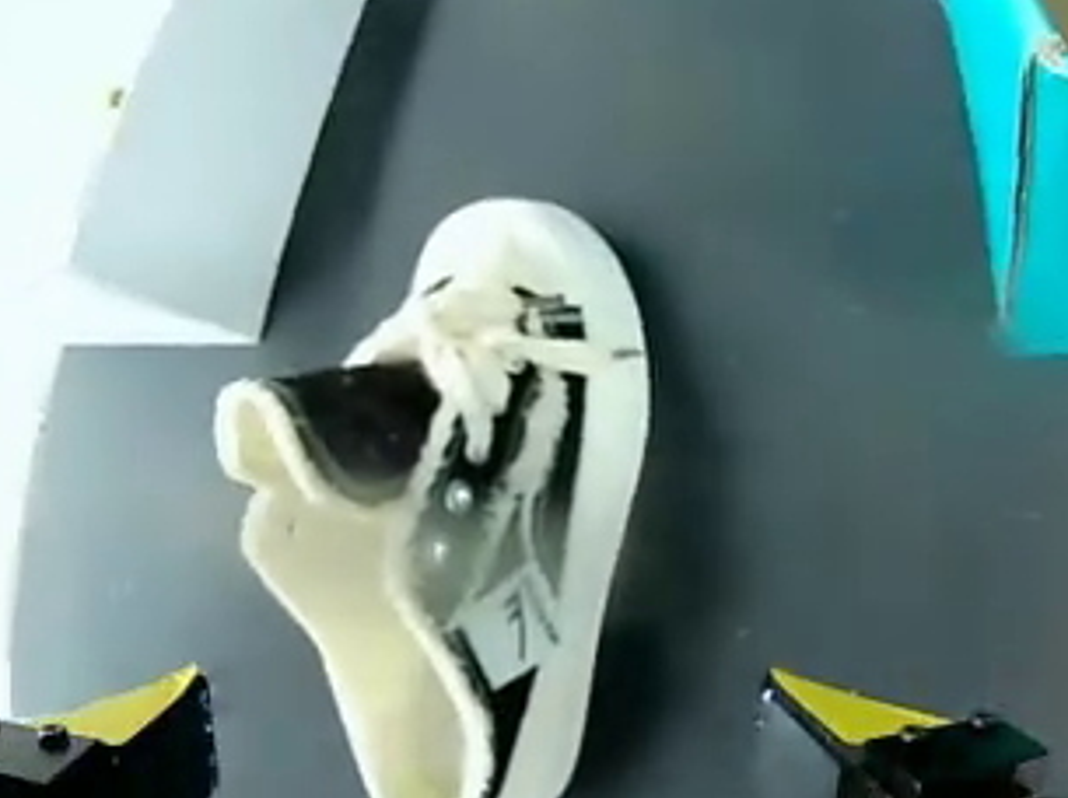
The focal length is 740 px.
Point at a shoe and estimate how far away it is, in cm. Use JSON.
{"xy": [442, 481], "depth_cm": 22.4}
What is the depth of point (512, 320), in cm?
25.5
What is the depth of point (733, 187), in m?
0.284
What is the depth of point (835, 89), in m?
0.264
